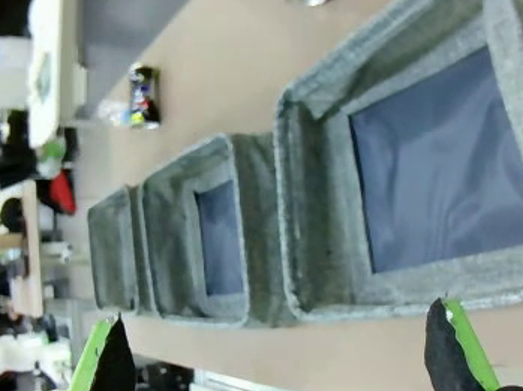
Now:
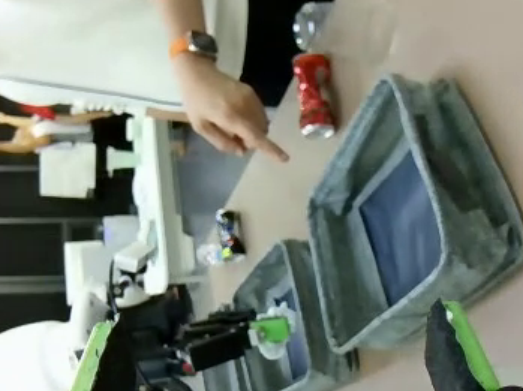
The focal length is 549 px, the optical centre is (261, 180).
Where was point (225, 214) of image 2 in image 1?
[141, 70]
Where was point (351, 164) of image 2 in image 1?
[366, 59]
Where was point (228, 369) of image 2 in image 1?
[122, 254]
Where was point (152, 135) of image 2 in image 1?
out of view
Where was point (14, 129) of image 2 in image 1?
out of view
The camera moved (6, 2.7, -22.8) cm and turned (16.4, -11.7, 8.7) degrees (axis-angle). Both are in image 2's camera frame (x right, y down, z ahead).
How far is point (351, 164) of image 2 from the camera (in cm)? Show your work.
Same point in image 1: (366, 59)
Lens distortion: small
With the camera's turn undone = (366, 59) rotated by (-16.4, 11.7, -8.7) degrees = (476, 192)
Disparity in x = 476 - 351 = 125 px
Pixels from centre = 476 - 261 = 215 px
Depth = (focal length * move right - pixels from centre * move ahead) / disparity = (549 * 6 - 215 * (-22.8)) / 125 = (3294 - (-4902)) / 125 = 8196 / 125 = 65.6 cm
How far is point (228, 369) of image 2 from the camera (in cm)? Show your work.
Same point in image 1: (122, 254)
Lens distortion: too large to triangulate
Estimated depth ~ 128.7 cm
